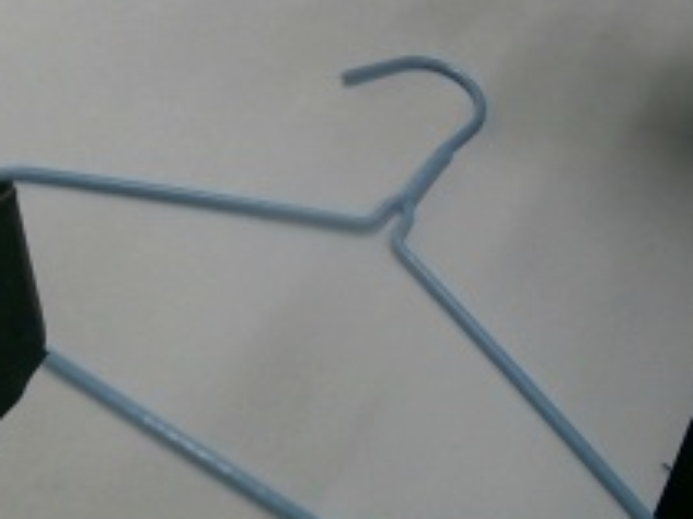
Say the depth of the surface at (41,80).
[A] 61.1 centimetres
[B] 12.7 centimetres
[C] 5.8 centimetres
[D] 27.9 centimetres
[D] 27.9 centimetres
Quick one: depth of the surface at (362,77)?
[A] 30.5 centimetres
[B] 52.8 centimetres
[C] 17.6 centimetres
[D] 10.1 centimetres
[A] 30.5 centimetres
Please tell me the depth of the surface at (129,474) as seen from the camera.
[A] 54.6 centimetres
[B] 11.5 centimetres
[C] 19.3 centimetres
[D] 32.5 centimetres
[C] 19.3 centimetres
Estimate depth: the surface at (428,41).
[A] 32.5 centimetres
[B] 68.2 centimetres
[A] 32.5 centimetres
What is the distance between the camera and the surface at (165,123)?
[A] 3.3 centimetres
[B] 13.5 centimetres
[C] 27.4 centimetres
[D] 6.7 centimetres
[C] 27.4 centimetres
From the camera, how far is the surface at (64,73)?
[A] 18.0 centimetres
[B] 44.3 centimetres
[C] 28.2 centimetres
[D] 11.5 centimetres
[C] 28.2 centimetres
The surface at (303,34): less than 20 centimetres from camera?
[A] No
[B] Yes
[A] No
